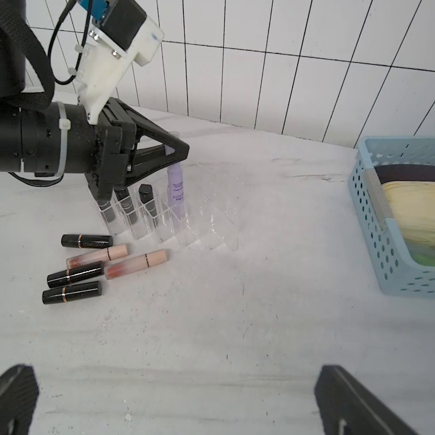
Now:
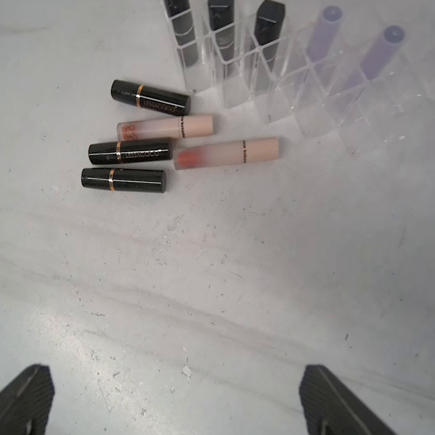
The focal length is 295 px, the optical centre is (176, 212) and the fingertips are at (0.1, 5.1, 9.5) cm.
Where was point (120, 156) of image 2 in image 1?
[69, 278]
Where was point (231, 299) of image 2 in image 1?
[153, 354]
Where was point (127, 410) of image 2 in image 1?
out of view
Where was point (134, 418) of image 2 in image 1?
out of view
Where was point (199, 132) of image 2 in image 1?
[119, 255]
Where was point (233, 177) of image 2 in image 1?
[143, 277]
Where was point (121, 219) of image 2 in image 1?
[72, 321]
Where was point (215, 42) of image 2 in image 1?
[121, 206]
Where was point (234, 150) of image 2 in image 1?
[141, 261]
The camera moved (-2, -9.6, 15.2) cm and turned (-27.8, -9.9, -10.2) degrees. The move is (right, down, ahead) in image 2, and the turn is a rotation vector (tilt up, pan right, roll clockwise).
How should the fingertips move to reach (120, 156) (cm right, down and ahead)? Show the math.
Match in image 1: (69, 278)
Lens distortion: small, but non-square pixels can throw off triangulation
Depth by eye ≈ 27.8 cm
Right of the camera ≈ -5.3 cm
Down from the camera ≈ -5.0 cm
From the fingertips = (right, down, depth) - fingertips = (-5.3, -5.0, 27.8) - (0.1, 5.1, 9.5) = (-5.4, -10.1, 18.3) cm
Between the fingers? no
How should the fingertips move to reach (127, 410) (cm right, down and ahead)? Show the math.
Match in image 1: out of view, so can't triangulate
Depth by eye ≈ 24.7 cm
Right of the camera ≈ -4.1 cm
Down from the camera ≈ 15.5 cm
From the fingertips = (right, down, depth) - fingertips = (-4.1, 15.5, 24.7) - (0.1, 5.1, 9.5) = (-4.2, 10.4, 15.2) cm
Between the fingers? no
